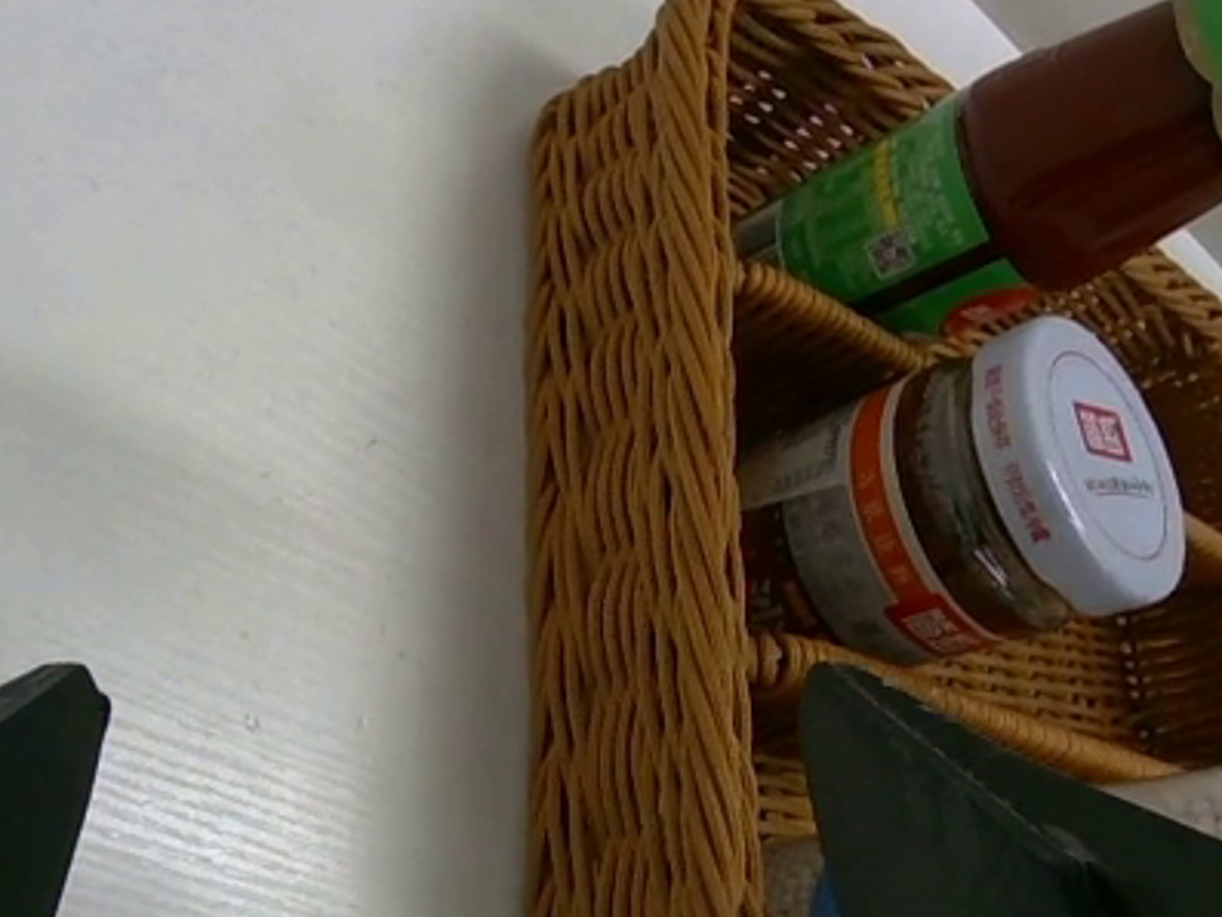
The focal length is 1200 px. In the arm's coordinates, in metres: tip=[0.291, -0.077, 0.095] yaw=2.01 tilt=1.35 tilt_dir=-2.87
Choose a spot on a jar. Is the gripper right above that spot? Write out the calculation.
Jar: pixel (992, 496)
Spot straight below the gripper: (168, 804)
Gap right in the picture: about 0.118 m
Gap up in the picture: about 0.057 m
Picture right, in the arm's axes = (cos(yaw), sin(yaw)) = (cos(2.01), sin(2.01)) = (-0.425, 0.905)
Picture up, in the arm's axes = (-sin(yaw), cos(yaw)) = (-0.905, -0.425)
Move = gap right * picture right + gap up * picture up = 0.118 * (-0.425, 0.905) + 0.057 * (-0.905, -0.425) = (-0.102, 0.083) m
Target = tip + move = (0.291, -0.077) + (-0.102, 0.083) = (0.189, 0.006) m
Distance to move = sqrt((-0.102)^2 + 0.083^2) = 0.132 m
Lined up (within 0.02 m)? 0.132 >= 0.02, so no
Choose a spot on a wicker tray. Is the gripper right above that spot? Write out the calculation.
Wicker tray: pixel (672, 349)
Spot straight below the gripper: (168, 804)
Gap right in the picture: about 0.071 m
Gap up in the picture: about 0.089 m
Picture right, in the arm's axes = (cos(yaw), sin(yaw)) = (cos(2.01), sin(2.01)) = (-0.425, 0.905)
Picture up, in the arm's axes = (-sin(yaw), cos(yaw)) = (-0.905, -0.425)
Move = gap right * picture right + gap up * picture up = 0.071 * (-0.425, 0.905) + 0.089 * (-0.905, -0.425) = (-0.111, 0.026) m
Target = tip + move = (0.291, -0.077) + (-0.111, 0.026) = (0.180, -0.051) m
Distance to move = sqrt((-0.111)^2 + 0.026^2) = 0.114 m
Lined up (within 0.02 m)? 0.114 >= 0.02, so no
